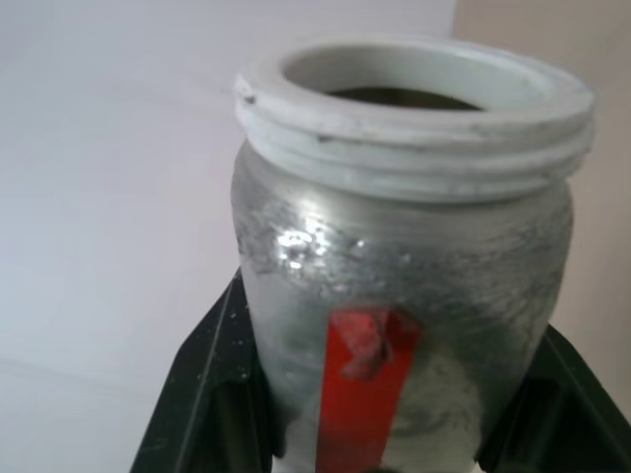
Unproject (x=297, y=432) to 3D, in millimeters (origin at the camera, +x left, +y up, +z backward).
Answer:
(3, -30, -62)

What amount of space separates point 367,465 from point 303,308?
0.028 meters

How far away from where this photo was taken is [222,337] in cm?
6.5

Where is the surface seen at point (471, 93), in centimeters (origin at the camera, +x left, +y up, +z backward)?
(-2.4, 2.2, -6.2)

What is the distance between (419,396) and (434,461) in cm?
1.5

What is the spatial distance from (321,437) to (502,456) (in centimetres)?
3.2

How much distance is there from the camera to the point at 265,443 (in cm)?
6.6

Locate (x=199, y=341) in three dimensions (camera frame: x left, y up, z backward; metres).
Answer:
(0.018, -0.017, -0.065)

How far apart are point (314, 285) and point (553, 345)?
0.144 ft

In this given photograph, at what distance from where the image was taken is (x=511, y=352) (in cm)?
5.6

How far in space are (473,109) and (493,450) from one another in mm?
56

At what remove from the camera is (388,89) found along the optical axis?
2.56 inches

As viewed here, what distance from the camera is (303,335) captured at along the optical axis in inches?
2.15

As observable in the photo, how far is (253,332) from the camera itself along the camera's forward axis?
0.065 metres

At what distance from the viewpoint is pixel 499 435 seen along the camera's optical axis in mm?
66

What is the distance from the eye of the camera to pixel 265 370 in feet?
0.202

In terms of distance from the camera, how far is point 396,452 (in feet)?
0.197
